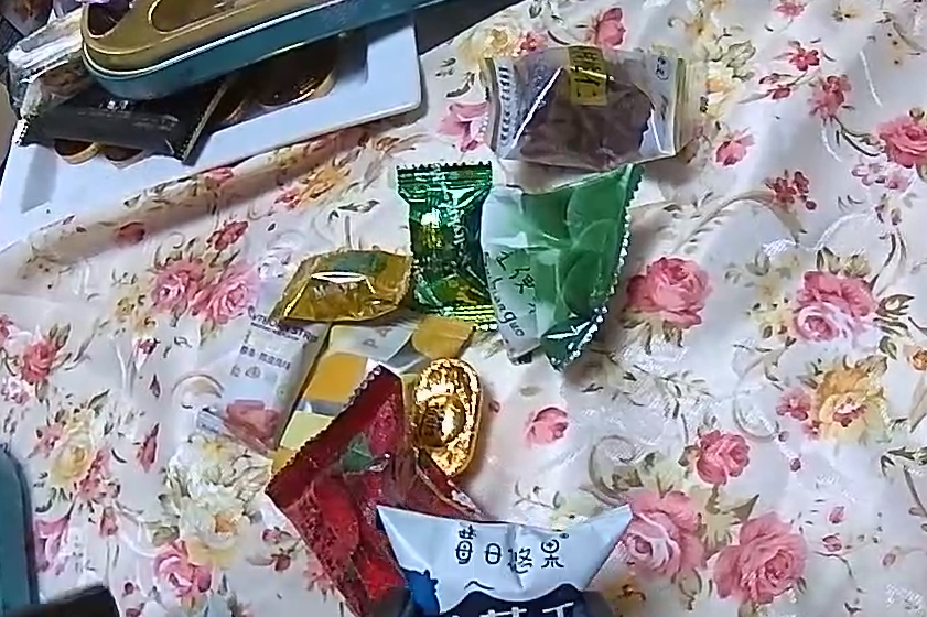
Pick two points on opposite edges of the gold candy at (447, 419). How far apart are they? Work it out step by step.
Actual size ≈ 3.7 cm
Endpoints: (446, 475), (450, 359)
Apparent size = √((450 - 446)² + (475 - 359)²) = 116 px
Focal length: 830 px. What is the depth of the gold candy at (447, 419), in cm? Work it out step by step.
Depth = focal length × actual size / apparent size = 830 × 3.7 / 116 = 26.5 cm
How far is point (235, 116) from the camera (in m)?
0.320
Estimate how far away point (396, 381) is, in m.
0.224
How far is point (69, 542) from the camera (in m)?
0.287
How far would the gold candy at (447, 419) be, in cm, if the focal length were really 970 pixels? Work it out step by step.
Depth = focal length × actual size / apparent size = 970 × 3.7 / 116 = 30.9 cm
